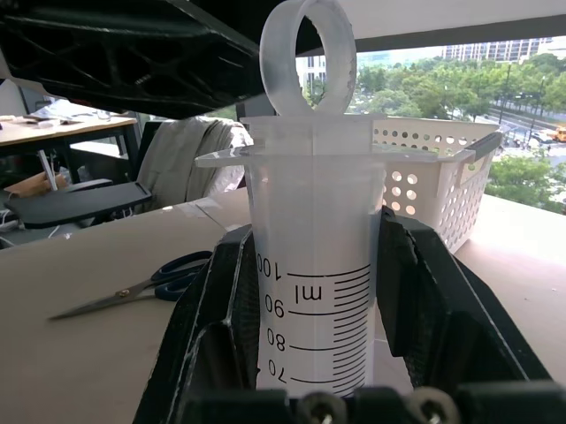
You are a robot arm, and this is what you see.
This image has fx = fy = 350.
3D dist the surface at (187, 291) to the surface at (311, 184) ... 3.6 centimeters.
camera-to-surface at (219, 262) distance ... 7.3 centimeters.
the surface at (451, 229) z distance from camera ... 36.4 centimeters.
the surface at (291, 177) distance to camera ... 8.1 centimeters.
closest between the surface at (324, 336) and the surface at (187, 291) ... The surface at (187, 291).
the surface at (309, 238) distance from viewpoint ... 8.2 centimeters.
